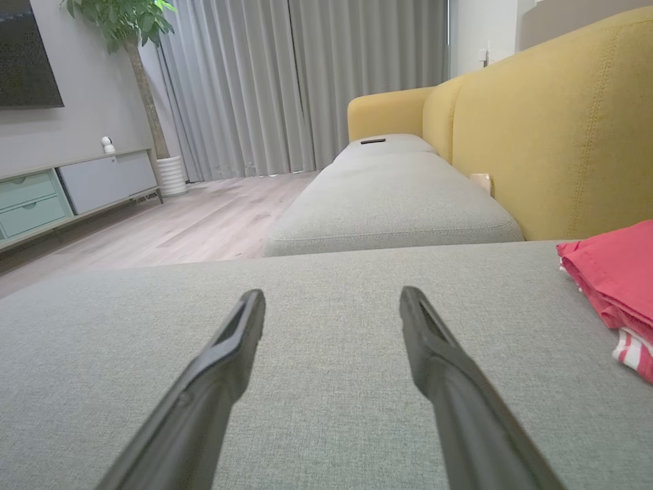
**From the camera's point of view, is the spot at (x=437, y=147) or the spot at (x=437, y=361) farther away?**
spot at (x=437, y=147)

**Which is the more distant of the spot at (x=479, y=350) and the spot at (x=458, y=64)?**
spot at (x=458, y=64)

**Estimate the true distance between the spot at (x=437, y=361) and the spot at (x=161, y=71). In m, please.**
4.64

**At what distance from the camera does the spot at (x=448, y=26) appear? In m, please.**
3.24

**How far off is the spot at (x=570, y=69) from the spot at (x=479, y=350)? In m, please.**
0.56

**Depth-wise, which is further back, the spot at (x=161, y=71) or the spot at (x=570, y=69)?**
spot at (x=161, y=71)

